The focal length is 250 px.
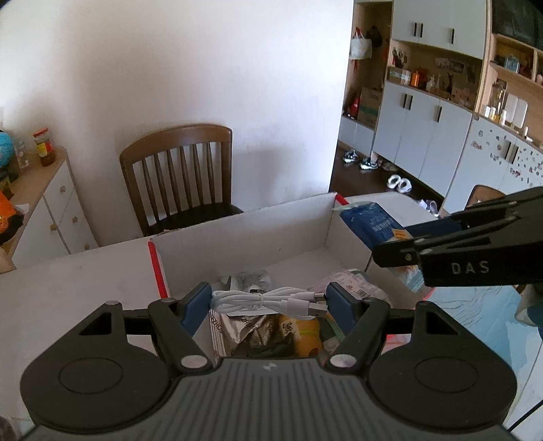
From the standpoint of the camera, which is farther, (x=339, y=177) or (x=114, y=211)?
(x=339, y=177)

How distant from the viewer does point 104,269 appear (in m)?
0.36

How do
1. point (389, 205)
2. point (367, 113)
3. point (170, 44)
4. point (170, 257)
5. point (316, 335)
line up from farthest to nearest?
point (367, 113) > point (170, 44) > point (389, 205) > point (170, 257) > point (316, 335)

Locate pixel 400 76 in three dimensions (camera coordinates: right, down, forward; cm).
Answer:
(124.5, -137.1, 182.7)

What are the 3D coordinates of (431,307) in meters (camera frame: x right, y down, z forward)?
(0.064, 0.033, 0.080)

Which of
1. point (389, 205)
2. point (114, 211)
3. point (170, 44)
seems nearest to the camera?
point (389, 205)

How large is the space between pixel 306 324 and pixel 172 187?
2.856ft

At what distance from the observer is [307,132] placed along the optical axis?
3.844ft

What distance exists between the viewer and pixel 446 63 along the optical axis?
5.116 feet

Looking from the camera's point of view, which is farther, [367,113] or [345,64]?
[367,113]

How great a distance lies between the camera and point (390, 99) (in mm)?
2041

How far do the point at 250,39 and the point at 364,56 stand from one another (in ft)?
7.19

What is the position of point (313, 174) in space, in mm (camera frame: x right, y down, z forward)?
(251, -270, 1346)

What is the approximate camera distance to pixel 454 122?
1.50 m

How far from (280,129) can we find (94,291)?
3.298 ft

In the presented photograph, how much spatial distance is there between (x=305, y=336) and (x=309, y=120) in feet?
3.55

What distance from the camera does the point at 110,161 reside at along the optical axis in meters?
0.85

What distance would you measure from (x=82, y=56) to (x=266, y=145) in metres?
0.89

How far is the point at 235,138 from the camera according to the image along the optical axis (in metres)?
1.04

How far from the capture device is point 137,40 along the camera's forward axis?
62.7 centimetres

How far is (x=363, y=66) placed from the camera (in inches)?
92.88

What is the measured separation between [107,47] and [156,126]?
1.268 ft
